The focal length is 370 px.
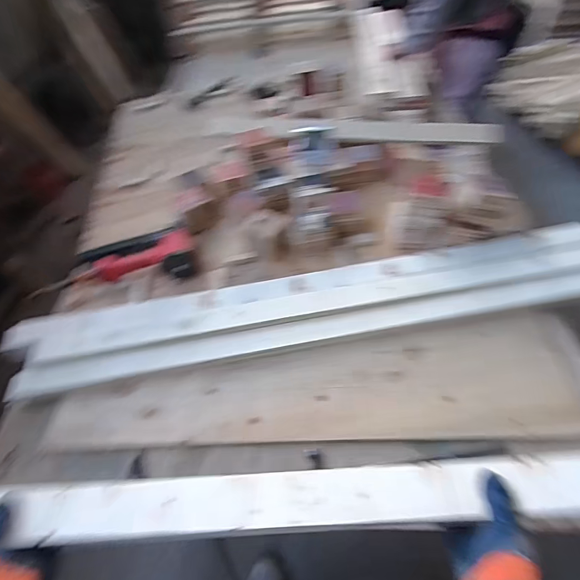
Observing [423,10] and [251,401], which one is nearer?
[251,401]

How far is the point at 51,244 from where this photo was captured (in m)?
1.638

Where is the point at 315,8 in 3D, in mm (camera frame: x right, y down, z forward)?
(131, -1453, 1928)

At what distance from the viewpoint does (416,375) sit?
0.756 meters

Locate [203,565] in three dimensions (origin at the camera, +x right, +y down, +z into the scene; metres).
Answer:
(-0.237, 0.757, 1.026)

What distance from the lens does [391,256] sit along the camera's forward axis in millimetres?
913

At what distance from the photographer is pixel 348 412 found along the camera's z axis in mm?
728

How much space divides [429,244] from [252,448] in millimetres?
600

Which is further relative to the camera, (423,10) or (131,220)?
(423,10)

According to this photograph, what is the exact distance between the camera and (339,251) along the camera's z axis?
92.0 centimetres

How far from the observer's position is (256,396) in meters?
0.762

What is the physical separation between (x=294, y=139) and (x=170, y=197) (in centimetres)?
39.4

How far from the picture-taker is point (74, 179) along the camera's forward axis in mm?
1815

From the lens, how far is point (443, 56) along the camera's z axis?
1412mm

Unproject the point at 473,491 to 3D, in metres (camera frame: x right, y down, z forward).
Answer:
(0.205, 0.226, 0.418)

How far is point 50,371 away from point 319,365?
548 millimetres

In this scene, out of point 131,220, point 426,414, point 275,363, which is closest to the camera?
point 426,414

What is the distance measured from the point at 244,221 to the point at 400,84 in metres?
0.840

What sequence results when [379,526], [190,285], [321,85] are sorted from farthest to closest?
[321,85]
[190,285]
[379,526]

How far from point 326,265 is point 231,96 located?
97.2 centimetres

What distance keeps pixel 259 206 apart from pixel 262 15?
5.025 ft

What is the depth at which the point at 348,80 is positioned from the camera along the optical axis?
1502 mm

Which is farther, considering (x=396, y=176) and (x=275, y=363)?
(x=396, y=176)
